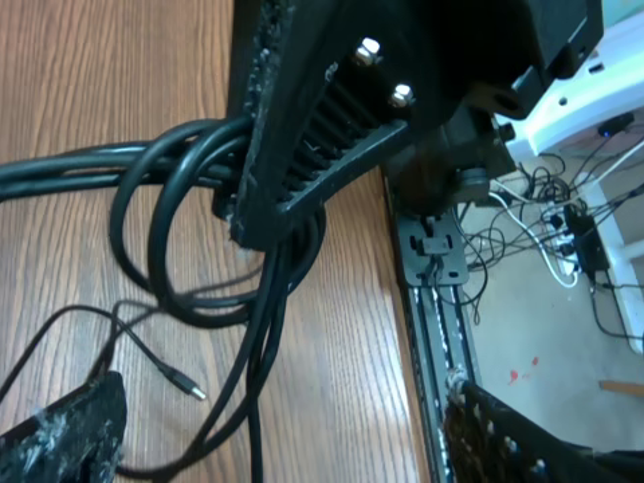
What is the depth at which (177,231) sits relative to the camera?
42.7 cm

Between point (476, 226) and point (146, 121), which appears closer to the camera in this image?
point (146, 121)

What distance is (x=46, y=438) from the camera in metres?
0.06

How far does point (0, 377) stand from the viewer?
13.84 inches

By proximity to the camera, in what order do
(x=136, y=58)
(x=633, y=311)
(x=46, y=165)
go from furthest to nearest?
(x=633, y=311)
(x=136, y=58)
(x=46, y=165)

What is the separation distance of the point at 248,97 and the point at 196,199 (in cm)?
34.4

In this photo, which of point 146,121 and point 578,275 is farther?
point 578,275

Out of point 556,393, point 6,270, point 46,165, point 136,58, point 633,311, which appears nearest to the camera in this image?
point 46,165

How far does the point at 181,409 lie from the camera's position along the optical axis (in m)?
0.38

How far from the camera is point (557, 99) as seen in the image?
30.6cm

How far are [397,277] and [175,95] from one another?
1.032ft

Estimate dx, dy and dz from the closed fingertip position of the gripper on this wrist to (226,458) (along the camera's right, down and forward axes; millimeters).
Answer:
(-77, 155, 278)

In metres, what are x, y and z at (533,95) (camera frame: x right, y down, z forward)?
(0.057, -0.039, 0.121)

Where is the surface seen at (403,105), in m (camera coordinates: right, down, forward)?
(0.023, -0.039, 0.126)

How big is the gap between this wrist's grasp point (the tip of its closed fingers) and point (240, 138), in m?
0.07

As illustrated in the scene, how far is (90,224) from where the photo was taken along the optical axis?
0.41 meters

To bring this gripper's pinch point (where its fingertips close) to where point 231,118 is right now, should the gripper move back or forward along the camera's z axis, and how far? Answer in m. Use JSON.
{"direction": "forward", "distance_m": 0.023}

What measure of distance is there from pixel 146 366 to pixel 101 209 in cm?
16.0

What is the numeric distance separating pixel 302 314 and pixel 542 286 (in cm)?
126.2

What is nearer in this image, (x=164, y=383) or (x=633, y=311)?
(x=164, y=383)

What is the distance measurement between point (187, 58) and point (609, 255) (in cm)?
151.7

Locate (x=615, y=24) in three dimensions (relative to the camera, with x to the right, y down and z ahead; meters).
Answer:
(0.190, -0.141, 0.294)

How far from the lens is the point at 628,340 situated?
1452mm

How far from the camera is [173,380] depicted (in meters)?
0.38

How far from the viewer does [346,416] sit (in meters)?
0.41

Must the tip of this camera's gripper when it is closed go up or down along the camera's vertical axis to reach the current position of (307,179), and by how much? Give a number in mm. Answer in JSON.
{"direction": "up", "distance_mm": 53}

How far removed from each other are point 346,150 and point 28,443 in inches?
4.14
